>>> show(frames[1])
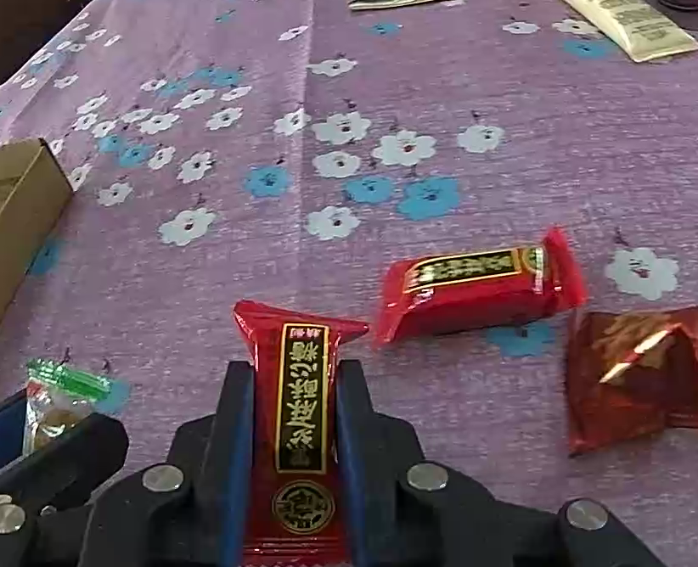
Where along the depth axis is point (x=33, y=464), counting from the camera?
10.9 cm
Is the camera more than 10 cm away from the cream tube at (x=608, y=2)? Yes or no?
yes
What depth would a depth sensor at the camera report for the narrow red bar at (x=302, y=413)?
11.4 cm
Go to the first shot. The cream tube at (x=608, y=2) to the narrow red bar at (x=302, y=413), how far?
29.1 cm
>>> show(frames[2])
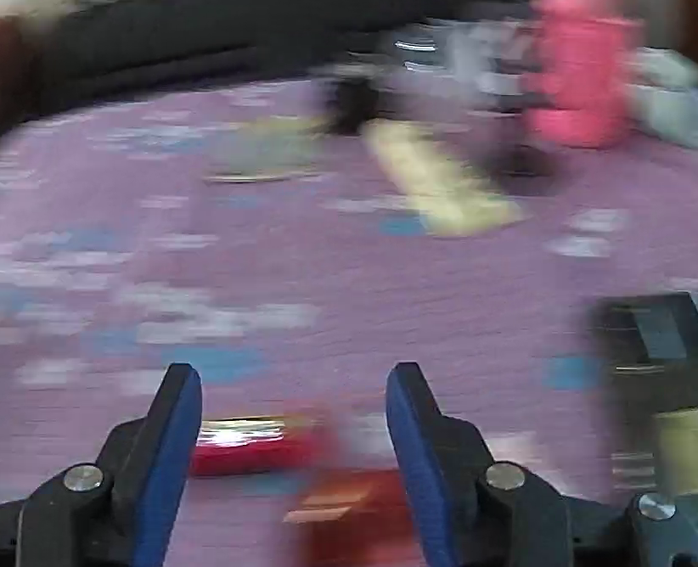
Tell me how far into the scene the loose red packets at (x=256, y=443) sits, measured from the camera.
20.3 cm
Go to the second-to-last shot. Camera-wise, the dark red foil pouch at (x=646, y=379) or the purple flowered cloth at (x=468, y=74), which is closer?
the dark red foil pouch
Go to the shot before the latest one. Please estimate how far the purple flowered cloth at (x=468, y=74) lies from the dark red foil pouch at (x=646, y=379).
19.1 cm
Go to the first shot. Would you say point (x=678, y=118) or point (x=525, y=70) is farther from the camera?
point (x=525, y=70)
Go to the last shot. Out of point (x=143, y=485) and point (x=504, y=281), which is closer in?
point (x=143, y=485)
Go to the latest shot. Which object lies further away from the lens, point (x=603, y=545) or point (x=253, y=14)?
point (x=253, y=14)
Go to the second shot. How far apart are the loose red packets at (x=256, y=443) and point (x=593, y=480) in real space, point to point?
13.8 cm
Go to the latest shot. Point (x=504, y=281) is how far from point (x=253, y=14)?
129.7 cm
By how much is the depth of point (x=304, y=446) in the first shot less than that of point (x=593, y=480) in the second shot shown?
7.1 cm
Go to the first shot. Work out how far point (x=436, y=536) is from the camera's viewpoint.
7.2 cm
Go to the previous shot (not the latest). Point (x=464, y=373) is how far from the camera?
16.3 cm
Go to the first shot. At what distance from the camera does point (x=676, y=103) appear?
20.9 cm
